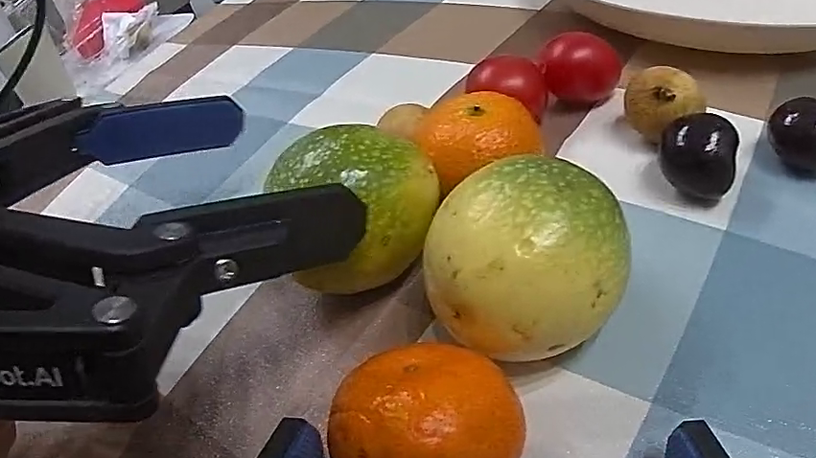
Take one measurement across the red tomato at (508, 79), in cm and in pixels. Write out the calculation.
Physical size ≈ 2.8 cm
Edge pixels: (476, 66), (548, 96)
Apparent size = √((548 - 476)² + (96 - 66)²) = 78 px
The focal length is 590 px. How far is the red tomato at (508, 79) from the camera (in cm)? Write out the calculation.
Distance = focal length × physical size / apparent size = 590 × 2.8 / 78 = 21.2 cm
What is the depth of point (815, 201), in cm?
16.5
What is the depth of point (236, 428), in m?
0.149
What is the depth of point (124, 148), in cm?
16.7
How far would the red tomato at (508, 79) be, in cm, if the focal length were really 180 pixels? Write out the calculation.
Distance = focal length × physical size / apparent size = 180 × 2.8 / 78 = 6.5 cm
